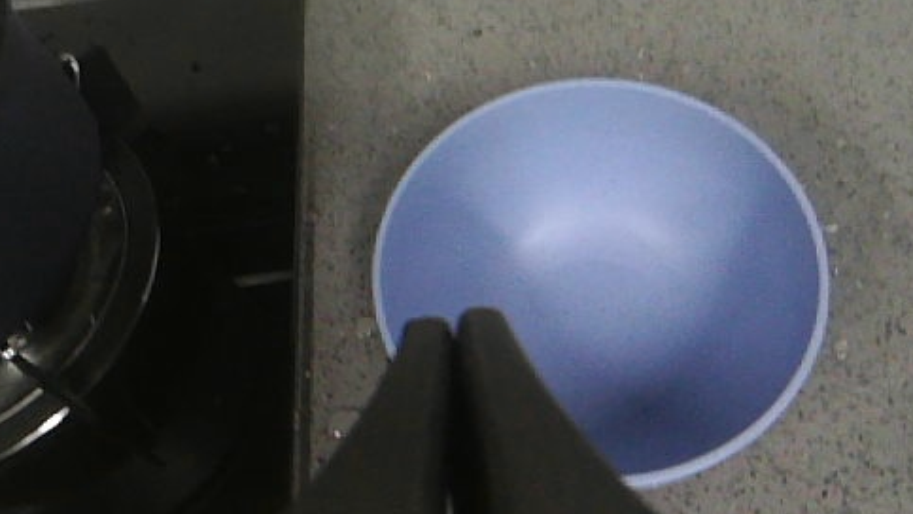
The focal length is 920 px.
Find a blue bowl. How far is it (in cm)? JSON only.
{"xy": [645, 240], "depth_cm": 38.2}
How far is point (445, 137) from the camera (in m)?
0.35
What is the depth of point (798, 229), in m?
0.31
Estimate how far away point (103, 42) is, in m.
0.49
